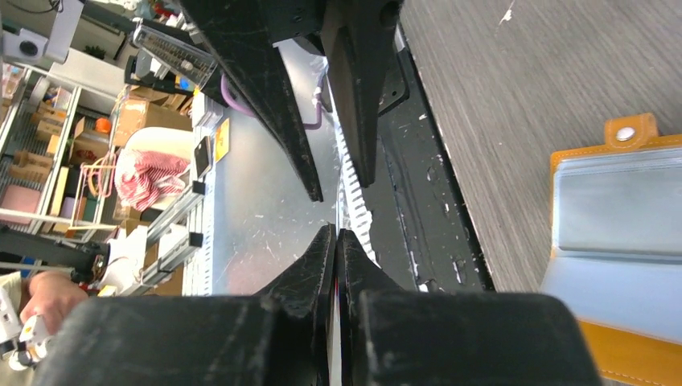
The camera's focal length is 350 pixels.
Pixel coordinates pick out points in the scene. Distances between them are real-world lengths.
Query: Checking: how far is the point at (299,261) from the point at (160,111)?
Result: ~329.2 centimetres
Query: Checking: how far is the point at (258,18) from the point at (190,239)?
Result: ~64.1 centimetres
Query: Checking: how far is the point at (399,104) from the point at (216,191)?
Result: ~44.1 centimetres
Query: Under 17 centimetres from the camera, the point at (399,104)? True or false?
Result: false
